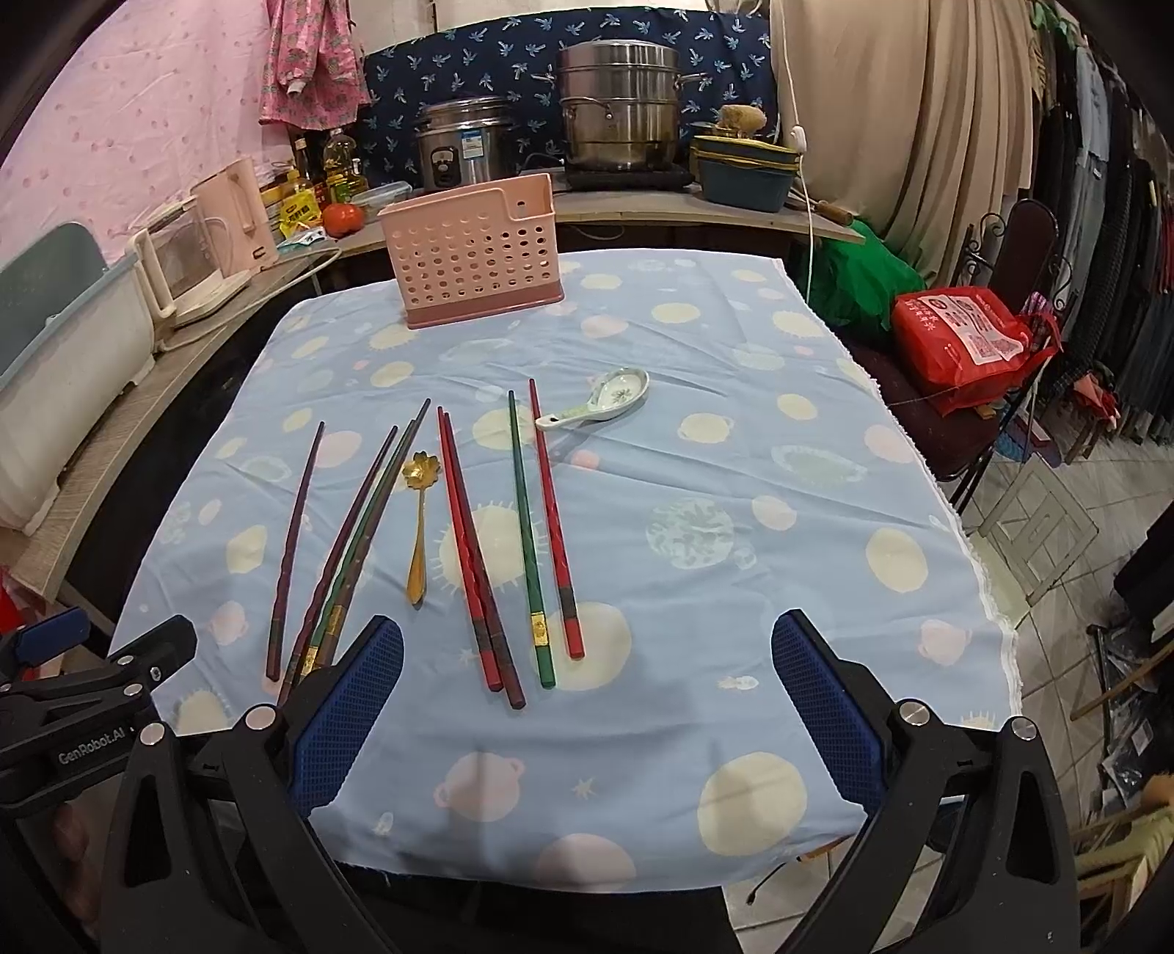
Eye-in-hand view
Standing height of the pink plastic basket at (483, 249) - 13.7 cm
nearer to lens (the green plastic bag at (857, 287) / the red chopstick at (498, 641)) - the red chopstick
